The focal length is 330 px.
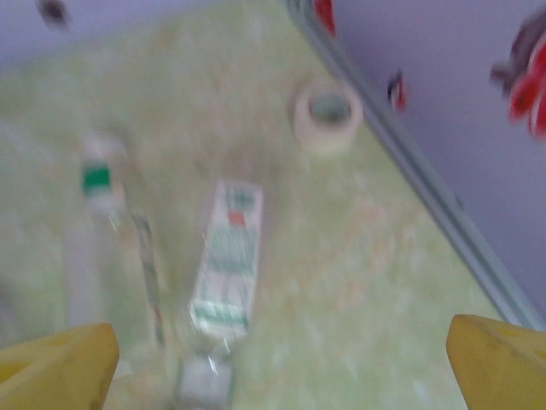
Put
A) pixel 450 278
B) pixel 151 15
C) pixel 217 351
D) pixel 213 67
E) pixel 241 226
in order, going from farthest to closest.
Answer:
pixel 151 15 > pixel 213 67 > pixel 450 278 > pixel 217 351 > pixel 241 226

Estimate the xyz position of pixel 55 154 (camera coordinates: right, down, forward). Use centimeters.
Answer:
(-23.2, -5.4, 34.6)

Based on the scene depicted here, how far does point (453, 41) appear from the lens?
0.305 metres

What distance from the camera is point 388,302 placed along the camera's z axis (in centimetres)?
30.0

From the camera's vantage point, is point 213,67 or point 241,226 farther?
point 213,67

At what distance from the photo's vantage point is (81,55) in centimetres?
39.4

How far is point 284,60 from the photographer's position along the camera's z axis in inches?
15.69

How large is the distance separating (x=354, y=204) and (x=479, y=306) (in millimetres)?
146

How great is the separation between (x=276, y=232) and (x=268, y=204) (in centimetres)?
3.0

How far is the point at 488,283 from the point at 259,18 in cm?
40.6

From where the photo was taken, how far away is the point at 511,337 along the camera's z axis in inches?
2.93

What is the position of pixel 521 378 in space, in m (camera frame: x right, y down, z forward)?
(0.050, 0.035, 0.066)

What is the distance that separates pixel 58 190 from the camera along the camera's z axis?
13.03 inches

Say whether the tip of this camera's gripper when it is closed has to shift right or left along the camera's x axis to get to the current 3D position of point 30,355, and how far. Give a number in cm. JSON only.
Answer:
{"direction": "left", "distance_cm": 5.5}

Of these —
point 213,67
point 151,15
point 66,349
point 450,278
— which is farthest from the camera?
point 151,15

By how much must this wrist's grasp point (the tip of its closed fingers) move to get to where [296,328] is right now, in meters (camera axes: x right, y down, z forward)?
(0.017, 0.071, 0.198)

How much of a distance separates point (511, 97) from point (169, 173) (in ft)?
1.051

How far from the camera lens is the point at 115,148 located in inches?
13.32

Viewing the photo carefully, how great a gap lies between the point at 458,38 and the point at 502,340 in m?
0.313

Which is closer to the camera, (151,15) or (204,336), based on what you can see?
(204,336)

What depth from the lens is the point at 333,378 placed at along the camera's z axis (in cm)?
27.7

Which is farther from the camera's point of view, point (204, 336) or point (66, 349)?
point (204, 336)

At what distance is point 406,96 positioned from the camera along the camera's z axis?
39.2cm

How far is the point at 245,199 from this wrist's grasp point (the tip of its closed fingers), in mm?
180

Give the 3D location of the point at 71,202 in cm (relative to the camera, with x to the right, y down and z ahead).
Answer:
(-20.2, -0.3, 32.7)

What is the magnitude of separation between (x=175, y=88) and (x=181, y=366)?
29.1cm

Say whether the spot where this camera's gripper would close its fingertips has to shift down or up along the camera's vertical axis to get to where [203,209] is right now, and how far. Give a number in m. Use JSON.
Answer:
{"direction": "up", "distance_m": 0.032}
